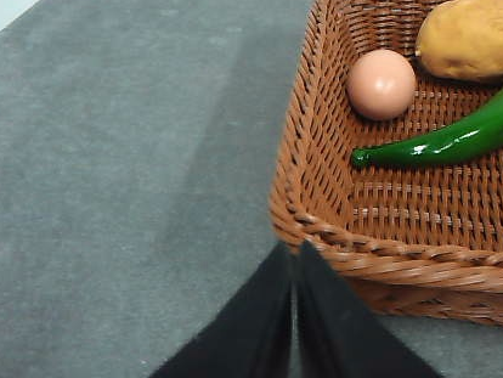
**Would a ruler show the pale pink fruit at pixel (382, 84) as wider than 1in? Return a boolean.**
true

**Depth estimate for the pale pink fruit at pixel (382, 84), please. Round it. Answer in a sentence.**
Seen from the camera, the pale pink fruit at pixel (382, 84) lies at a depth of 13in.

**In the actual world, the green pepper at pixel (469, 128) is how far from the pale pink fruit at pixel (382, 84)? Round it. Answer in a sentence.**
Measured in 3D, the distance from the green pepper at pixel (469, 128) to the pale pink fruit at pixel (382, 84) is 2in.

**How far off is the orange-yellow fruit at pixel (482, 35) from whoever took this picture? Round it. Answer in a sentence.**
In camera coordinates, the orange-yellow fruit at pixel (482, 35) has a depth of 14in.

